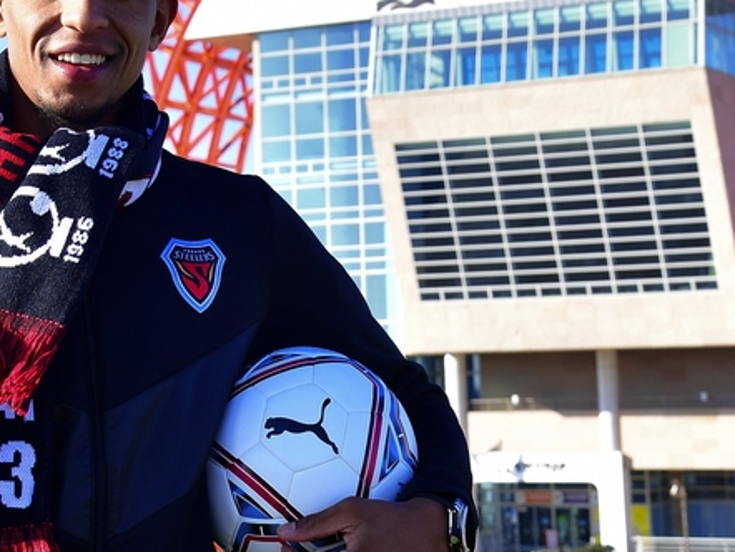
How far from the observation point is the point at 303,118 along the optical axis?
52.6 meters

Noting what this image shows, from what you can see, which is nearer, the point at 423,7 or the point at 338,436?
the point at 338,436

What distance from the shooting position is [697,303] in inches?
1826

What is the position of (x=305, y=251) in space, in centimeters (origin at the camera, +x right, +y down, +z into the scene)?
(-15, -6, 343)

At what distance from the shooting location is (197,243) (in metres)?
3.16

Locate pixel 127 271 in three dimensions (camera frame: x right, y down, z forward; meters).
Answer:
(-0.53, -0.01, 3.05)

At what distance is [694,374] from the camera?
50.8m

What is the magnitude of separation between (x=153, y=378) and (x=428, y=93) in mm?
44571

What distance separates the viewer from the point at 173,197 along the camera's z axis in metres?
3.21

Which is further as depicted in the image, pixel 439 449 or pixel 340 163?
pixel 340 163

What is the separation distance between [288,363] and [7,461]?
75 cm

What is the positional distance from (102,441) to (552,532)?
50.3 metres

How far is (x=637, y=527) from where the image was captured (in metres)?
51.1

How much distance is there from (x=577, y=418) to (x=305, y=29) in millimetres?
17459

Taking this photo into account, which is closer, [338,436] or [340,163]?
[338,436]

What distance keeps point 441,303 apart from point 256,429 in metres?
46.5

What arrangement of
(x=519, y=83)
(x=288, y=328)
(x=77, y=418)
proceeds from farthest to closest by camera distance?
1. (x=519, y=83)
2. (x=288, y=328)
3. (x=77, y=418)

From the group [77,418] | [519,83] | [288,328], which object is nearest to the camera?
[77,418]

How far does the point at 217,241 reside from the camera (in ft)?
10.5

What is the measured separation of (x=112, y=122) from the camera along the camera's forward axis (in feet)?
10.5

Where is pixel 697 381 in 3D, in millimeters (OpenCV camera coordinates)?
(11906, 3784, 50750)

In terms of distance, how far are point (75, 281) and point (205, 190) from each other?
0.54 m

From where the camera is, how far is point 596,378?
52.6 metres
